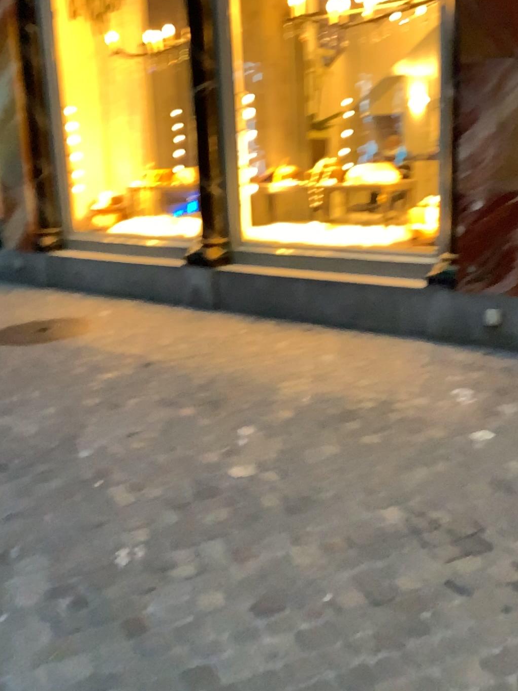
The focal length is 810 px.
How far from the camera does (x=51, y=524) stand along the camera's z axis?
2867 mm

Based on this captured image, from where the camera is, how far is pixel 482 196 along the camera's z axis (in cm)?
456

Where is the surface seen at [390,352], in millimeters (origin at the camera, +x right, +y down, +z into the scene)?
(741, 43, 4568)

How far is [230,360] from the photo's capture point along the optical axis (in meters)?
4.62

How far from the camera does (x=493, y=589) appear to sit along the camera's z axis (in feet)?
7.44

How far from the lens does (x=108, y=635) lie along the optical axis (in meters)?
2.21

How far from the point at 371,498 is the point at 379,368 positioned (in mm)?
1533

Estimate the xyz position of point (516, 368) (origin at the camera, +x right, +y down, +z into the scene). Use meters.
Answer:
(1.34, 0.12, 4.21)

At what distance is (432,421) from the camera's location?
353cm

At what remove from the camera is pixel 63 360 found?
4849 millimetres

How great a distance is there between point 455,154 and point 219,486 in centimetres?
272

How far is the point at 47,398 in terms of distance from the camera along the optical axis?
13.8ft

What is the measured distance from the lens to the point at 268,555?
2.53m

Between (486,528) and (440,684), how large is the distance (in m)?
0.77

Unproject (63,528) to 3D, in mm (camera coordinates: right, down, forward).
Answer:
(-666, 621, 2832)

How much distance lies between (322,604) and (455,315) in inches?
114
